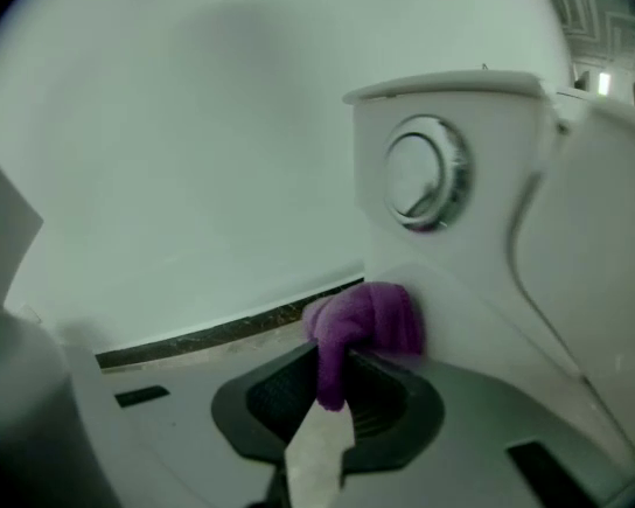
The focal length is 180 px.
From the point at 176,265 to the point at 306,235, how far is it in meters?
0.319

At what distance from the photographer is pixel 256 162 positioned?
312 millimetres

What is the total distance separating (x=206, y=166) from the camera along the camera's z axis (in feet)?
0.929

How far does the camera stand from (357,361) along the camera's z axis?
0.083 m

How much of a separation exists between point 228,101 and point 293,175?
0.629 feet

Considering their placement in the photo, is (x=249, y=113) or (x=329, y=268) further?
(x=329, y=268)

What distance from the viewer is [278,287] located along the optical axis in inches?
18.75

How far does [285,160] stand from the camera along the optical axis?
1.069 ft

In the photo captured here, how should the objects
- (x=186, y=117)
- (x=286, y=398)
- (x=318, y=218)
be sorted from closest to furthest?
(x=286, y=398), (x=186, y=117), (x=318, y=218)

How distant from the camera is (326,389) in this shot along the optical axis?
0.302ft

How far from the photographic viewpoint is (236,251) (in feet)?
1.278

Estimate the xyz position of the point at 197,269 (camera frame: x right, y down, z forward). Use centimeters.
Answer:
(-28.5, 3.6, 37.7)

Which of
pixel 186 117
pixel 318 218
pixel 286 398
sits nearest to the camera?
pixel 286 398

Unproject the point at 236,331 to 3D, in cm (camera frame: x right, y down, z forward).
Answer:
(-25.6, 24.0, 50.3)

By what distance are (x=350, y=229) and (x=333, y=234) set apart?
0.159 feet

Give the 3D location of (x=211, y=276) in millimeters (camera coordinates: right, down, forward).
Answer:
(-259, 54, 398)

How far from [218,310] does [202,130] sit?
43.4 centimetres

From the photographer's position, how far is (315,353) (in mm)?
94

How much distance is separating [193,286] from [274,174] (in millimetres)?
338

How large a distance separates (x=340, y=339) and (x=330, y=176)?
1.142 ft

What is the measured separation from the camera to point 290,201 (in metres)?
0.371

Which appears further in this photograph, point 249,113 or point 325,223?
point 325,223

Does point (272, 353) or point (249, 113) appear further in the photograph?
point (272, 353)
